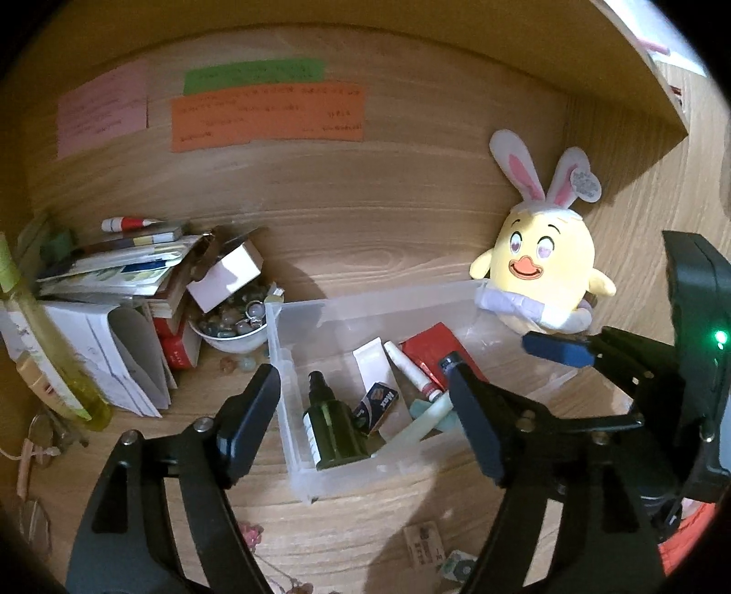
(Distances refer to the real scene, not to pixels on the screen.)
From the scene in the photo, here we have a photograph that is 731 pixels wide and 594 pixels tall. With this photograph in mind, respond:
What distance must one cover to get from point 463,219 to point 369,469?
33.1 cm

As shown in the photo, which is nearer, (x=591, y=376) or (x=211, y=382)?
(x=211, y=382)

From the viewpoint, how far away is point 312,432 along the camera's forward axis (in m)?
0.188

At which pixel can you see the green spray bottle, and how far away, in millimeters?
(331, 427), 190 millimeters

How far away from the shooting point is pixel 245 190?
10.51 inches

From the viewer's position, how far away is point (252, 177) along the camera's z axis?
0.262 m

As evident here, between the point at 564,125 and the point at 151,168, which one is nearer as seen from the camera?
the point at 151,168

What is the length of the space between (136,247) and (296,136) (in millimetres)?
196

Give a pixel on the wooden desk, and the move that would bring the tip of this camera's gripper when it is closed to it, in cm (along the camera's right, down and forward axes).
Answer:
(365, 525), offset (0.1, 13.9, 2.9)

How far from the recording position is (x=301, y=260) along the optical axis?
33.5cm

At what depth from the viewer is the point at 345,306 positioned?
0.883ft

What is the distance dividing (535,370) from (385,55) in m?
0.404

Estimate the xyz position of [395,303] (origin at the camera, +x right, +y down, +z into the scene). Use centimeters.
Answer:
(3.1, 0.8, 28.9)

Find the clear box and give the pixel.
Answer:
(283,365)

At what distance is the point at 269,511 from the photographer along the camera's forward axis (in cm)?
16.0

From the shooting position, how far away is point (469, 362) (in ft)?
0.909

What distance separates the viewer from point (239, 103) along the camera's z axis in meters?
0.210

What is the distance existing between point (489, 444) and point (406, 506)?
16.2 cm

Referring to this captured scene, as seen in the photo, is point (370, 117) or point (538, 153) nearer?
point (370, 117)

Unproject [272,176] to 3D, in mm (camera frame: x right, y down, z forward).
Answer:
(-98, -126, 268)
